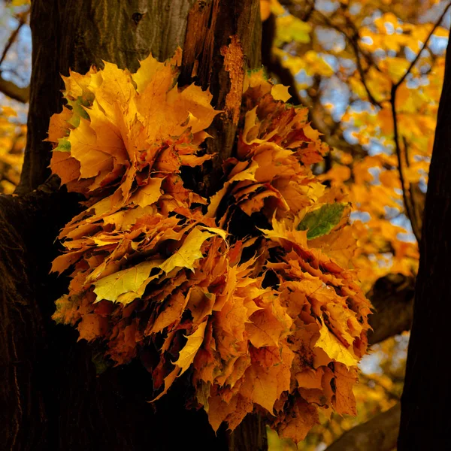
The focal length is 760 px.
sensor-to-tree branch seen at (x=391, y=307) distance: 1.75 m.
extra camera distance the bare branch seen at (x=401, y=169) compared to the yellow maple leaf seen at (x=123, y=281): 0.81 m.
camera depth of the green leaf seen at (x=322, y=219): 1.24 m.
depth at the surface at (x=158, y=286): 1.07 m.
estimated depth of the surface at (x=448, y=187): 1.18 m.
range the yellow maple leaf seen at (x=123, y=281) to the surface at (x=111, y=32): 0.60 m.
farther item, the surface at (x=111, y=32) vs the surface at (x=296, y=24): The surface at (x=296, y=24).
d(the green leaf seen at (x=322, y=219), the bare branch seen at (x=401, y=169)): 0.68 m.
